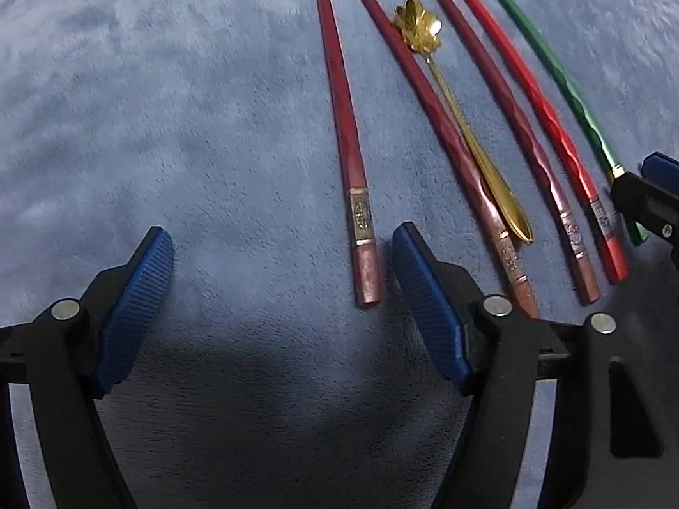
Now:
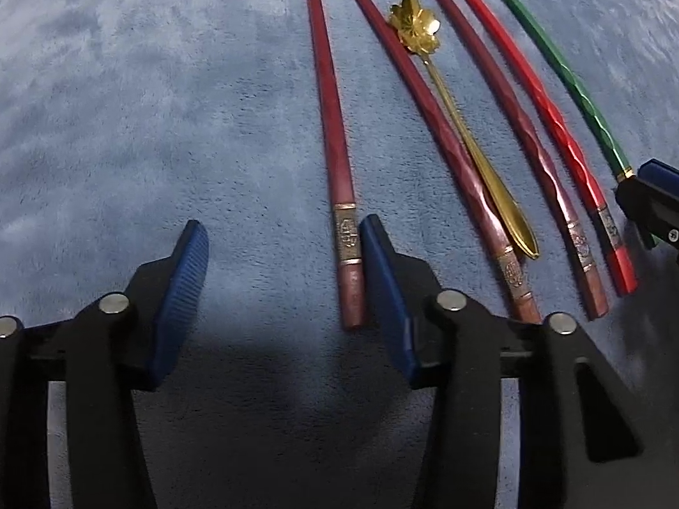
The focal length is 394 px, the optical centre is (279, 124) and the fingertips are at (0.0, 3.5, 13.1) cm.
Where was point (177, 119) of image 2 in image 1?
[194, 109]
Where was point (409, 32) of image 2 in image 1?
[412, 32]
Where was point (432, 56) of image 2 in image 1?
[434, 55]
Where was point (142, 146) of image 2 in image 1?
[160, 134]
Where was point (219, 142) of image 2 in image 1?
[234, 131]
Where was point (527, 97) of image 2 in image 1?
[524, 95]
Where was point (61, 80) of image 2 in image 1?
[81, 71]
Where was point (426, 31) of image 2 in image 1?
[428, 31]
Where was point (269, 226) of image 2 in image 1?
[280, 210]
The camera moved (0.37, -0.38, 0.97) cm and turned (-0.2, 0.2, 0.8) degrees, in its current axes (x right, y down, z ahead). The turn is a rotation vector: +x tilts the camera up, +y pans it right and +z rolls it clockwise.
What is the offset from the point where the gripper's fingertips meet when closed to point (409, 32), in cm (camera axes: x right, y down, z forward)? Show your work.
Same point in image 1: (412, 32)
Lens distortion: small
With the camera's turn undone = (412, 32) rotated by (0.2, -0.2, -0.8) degrees = (409, 29)
Parallax in y = 29 − 32 = -3 px, too small to triangulate
Depth by eye ≈ 15.7 cm
Right of the camera ≈ 5.5 cm
Down from the camera ≈ -3.9 cm
From the fingertips = (right, down, depth) − fingertips = (5.5, -3.9, 15.7) − (0.0, 3.5, 13.1) = (5.5, -7.4, 2.6) cm
Between the fingers? no
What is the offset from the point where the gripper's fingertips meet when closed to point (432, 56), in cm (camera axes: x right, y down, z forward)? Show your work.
Same point in image 1: (434, 55)
Lens distortion: small
With the camera's turn undone = (434, 55) rotated by (0.2, -0.2, -0.8) degrees = (432, 52)
Parallax in y = 52 − 56 = -4 px, too small to triangulate
Depth by eye ≈ 16.0 cm
Right of the camera ≈ 6.6 cm
Down from the camera ≈ -3.0 cm
From the fingertips = (right, down, depth) − fingertips = (6.6, -3.0, 16.0) − (0.0, 3.5, 13.1) = (6.6, -6.5, 2.9) cm
Between the fingers? no
